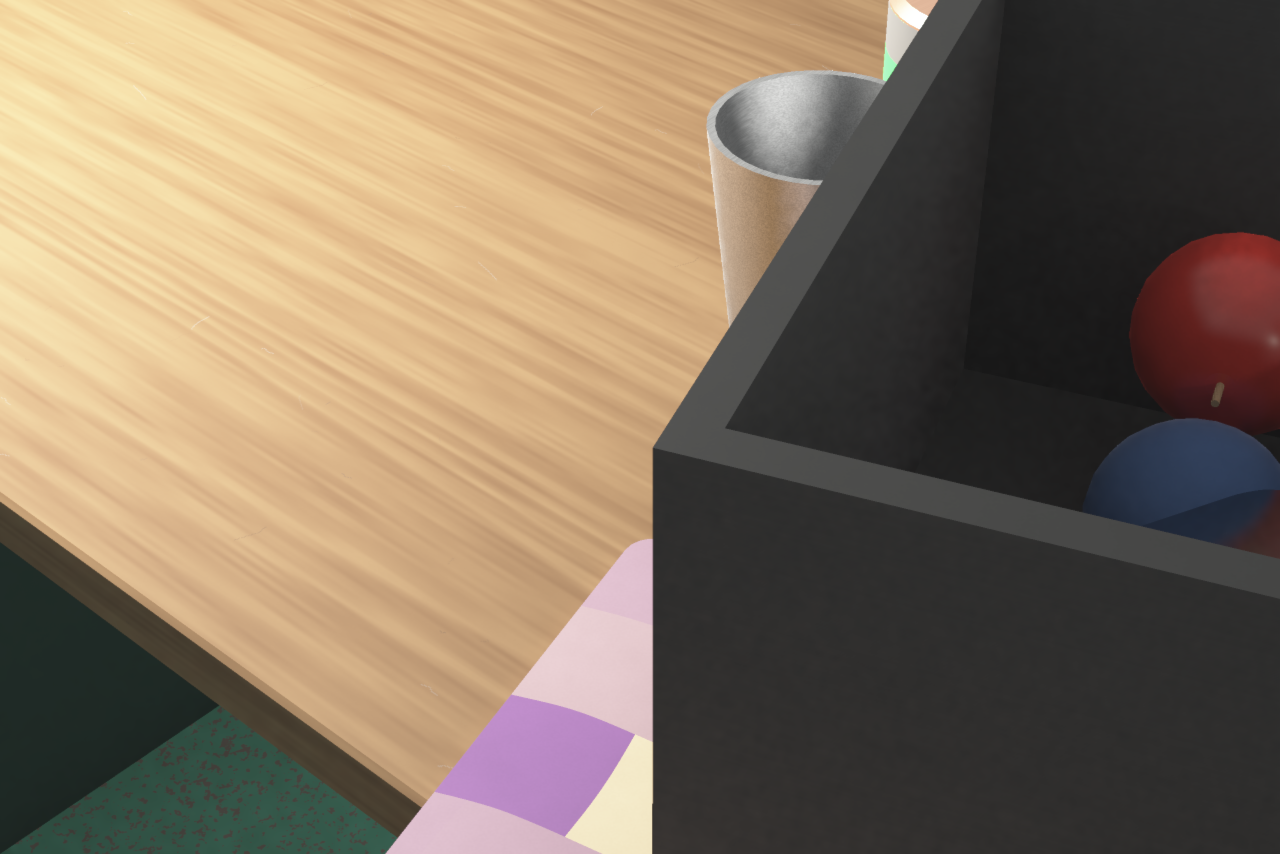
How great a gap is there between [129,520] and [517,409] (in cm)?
14.6

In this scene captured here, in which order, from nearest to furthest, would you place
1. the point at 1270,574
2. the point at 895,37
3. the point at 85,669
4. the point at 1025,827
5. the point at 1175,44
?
the point at 1270,574, the point at 1025,827, the point at 1175,44, the point at 895,37, the point at 85,669

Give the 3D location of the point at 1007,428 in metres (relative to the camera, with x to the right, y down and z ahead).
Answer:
(0.132, 0.001, 0.745)

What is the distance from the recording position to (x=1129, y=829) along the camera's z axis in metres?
0.48

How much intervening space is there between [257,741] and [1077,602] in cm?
110.0

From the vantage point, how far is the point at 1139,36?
2.207ft

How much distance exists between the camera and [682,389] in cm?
77.4

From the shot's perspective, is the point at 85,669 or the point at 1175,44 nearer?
the point at 1175,44

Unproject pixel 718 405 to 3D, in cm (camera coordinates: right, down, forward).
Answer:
(1.8, -0.5, 47.7)

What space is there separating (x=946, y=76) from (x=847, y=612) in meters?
0.21

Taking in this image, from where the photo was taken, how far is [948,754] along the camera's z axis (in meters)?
0.48

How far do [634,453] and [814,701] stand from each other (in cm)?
26.2

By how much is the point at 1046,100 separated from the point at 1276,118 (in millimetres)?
75

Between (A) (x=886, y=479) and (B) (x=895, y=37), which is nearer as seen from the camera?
(A) (x=886, y=479)

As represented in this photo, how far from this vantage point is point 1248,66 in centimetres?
66.5

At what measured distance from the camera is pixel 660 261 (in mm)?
844

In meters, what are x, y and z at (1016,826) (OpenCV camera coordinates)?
(0.089, 0.095, 0.490)

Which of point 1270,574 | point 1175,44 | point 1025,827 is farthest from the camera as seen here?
point 1175,44

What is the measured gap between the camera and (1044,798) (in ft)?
1.58

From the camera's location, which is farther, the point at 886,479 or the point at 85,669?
the point at 85,669

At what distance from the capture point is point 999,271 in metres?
0.74

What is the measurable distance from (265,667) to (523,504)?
4.44 inches

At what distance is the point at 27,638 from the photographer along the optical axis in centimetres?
132.1
